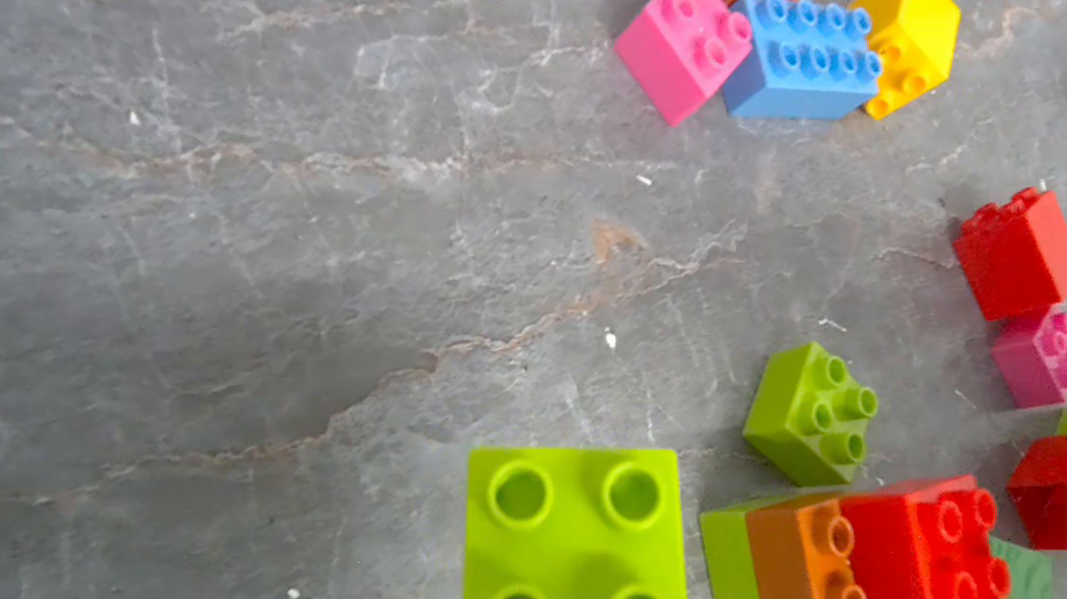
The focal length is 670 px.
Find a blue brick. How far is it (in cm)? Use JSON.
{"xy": [808, 72], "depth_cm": 23.2}
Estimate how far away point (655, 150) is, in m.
0.217
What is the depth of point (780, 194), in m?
0.245
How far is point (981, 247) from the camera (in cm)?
29.2
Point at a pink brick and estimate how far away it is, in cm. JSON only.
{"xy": [683, 43], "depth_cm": 20.4}
